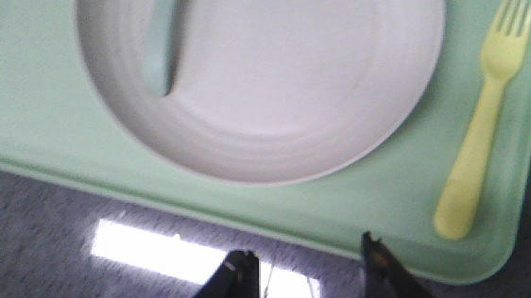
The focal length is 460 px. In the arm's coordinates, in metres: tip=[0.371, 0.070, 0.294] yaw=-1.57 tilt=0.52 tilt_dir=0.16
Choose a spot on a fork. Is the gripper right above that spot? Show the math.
Fork: pixel (505, 45)
Going straight down, the gripper lands at: (335, 250)
Gap right in the picture: about 0.111 m
Gap up in the picture: about 0.127 m
Picture right, in the arm's axes = (cos(yaw), sin(yaw)) = (cos(-1.57), sin(-1.57)) = (0.001, -1.000)
Picture up, in the arm's axes = (-sin(yaw), cos(yaw)) = (1.000, 0.001)
Move = gap right * picture right + gap up * picture up = 0.111 * (0.001, -1.000) + 0.127 * (1.000, 0.001) = (0.127, -0.111) m
Target = tip + move = (0.371, 0.070) + (0.127, -0.111) = (0.498, -0.041) m
Length of the move = sqrt(0.127^2 + (-0.111)^2) = 0.169 m
Lined up (within 0.02 m)? 0.169 >= 0.02, so no
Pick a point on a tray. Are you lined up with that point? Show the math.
Tray: pixel (61, 138)
Going straight down, the gripper lands at: (335, 250)
Gap right in the picture: about -0.181 m
Gap up in the picture: about 0.077 m
Picture right, in the arm's axes = (cos(yaw), sin(yaw)) = (cos(-1.57), sin(-1.57)) = (0.001, -1.000)
Picture up, in the arm's axes = (-sin(yaw), cos(yaw)) = (1.000, 0.001)
Move = gap right * picture right + gap up * picture up = -0.181 * (0.001, -1.000) + 0.077 * (1.000, 0.001) = (0.077, 0.181) m
Target = tip + move = (0.371, 0.070) + (0.077, 0.181) = (0.448, 0.251) m
Length of the move = sqrt(0.077^2 + 0.181^2) = 0.197 m
Lined up (within 0.02 m)? 0.197 >= 0.02, so no
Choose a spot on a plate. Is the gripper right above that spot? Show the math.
Plate: pixel (309, 38)
Going straight down, the gripper lands at: (335, 250)
Gap right in the picture: about -0.013 m
Gap up in the picture: about 0.138 m
Picture right, in the arm's axes = (cos(yaw), sin(yaw)) = (cos(-1.57), sin(-1.57)) = (0.001, -1.000)
Picture up, in the arm's axes = (-sin(yaw), cos(yaw)) = (1.000, 0.001)
Move = gap right * picture right + gap up * picture up = -0.013 * (0.001, -1.000) + 0.138 * (1.000, 0.001) = (0.138, 0.013) m
Target = tip + move = (0.371, 0.070) + (0.138, 0.013) = (0.509, 0.083) m
Length of the move = sqrt(0.138^2 + 0.013^2) = 0.139 m
Lined up (within 0.02 m)? 0.139 >= 0.02, so no
